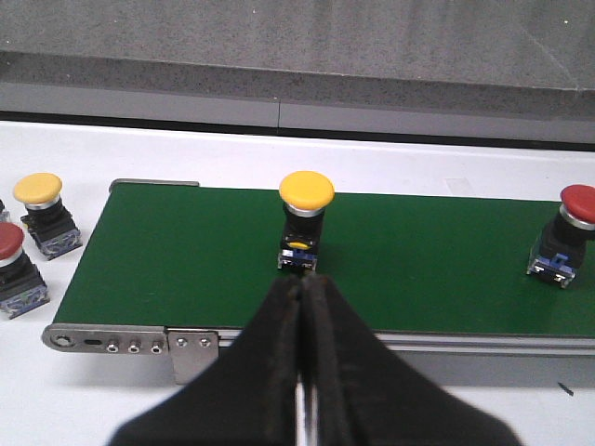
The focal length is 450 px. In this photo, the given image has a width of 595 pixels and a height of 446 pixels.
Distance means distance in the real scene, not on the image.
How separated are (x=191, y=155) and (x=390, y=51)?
0.299m

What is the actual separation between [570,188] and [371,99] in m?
0.284

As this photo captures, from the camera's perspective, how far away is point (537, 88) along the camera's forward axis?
56.7 cm

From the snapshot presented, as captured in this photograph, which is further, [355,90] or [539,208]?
[355,90]

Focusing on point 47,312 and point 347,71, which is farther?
point 347,71

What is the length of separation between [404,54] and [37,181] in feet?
1.514

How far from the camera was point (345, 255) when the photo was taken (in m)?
0.369

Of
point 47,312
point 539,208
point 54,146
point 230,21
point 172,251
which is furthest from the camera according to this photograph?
point 230,21

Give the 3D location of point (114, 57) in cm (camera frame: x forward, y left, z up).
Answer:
(54.1, 21.6, 17.1)

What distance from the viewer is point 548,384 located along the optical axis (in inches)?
14.68

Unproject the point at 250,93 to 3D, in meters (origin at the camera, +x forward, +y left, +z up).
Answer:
(0.573, 0.060, 0.137)

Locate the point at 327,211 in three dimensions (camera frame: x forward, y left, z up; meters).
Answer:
(0.407, -0.026, -0.008)

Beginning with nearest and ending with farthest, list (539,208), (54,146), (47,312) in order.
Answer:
(47,312)
(539,208)
(54,146)

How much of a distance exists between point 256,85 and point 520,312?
386 mm

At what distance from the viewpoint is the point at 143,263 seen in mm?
347

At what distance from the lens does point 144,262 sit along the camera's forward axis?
13.71 inches

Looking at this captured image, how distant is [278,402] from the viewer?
0.066 metres

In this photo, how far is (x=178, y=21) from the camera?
0.638 m

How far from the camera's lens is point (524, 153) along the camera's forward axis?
0.625 meters

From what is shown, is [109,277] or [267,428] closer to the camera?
[267,428]

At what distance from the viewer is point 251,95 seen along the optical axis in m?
0.576

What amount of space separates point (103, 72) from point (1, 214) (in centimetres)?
21.0

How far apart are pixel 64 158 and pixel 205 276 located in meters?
0.308
